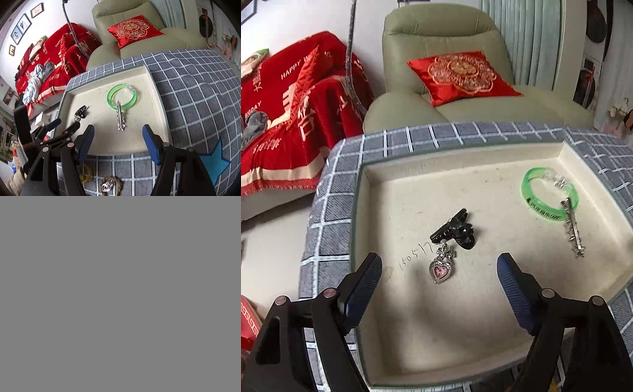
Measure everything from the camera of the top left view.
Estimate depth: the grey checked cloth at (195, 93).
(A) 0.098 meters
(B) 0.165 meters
(B)
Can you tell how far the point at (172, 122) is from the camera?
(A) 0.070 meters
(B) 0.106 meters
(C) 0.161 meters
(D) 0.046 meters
(C)
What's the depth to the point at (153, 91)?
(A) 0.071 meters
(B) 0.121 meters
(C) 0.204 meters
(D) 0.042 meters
(C)
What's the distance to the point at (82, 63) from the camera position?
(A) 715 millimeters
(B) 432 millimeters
(A)
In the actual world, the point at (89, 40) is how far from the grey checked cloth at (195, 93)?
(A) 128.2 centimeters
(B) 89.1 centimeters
(A)
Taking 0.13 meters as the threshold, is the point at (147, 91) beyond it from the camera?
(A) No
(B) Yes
(B)
